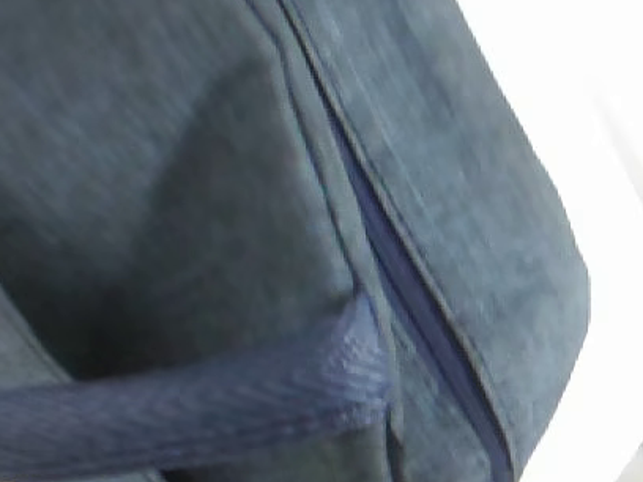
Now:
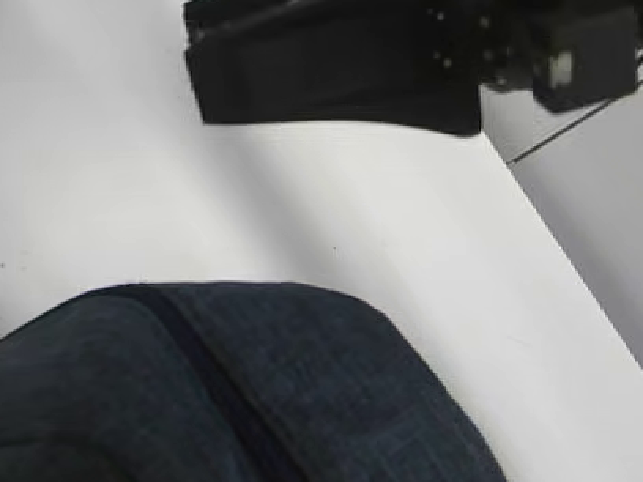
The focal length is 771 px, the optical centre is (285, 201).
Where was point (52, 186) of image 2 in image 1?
out of view
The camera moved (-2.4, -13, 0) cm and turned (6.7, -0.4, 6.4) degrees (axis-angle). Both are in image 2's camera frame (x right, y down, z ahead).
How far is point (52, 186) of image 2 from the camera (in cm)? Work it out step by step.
Match in image 1: out of view, so can't triangulate
Estimated depth ≈ 39.6 cm
